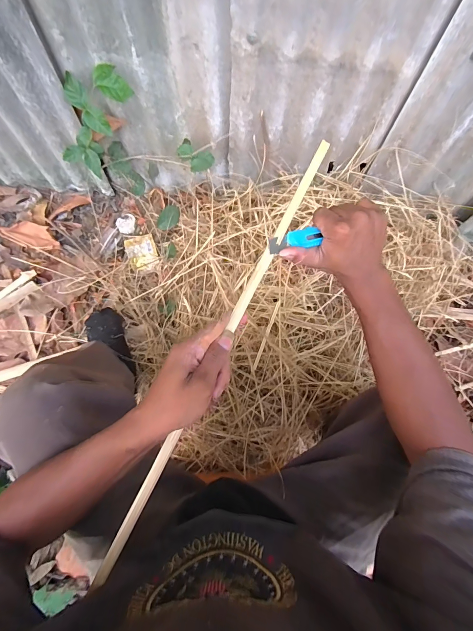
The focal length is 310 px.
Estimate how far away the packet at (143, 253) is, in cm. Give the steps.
Edges: (137, 235), (145, 271)
Physical size ~ 10.5 cm
Size in the image = sqrt((145 - 137)**2 + (271 - 235)**2) = 37 px
Distance from the camera = focal length * physical size / size in the image = 310 * 10.5 / 37 = 88.0 cm
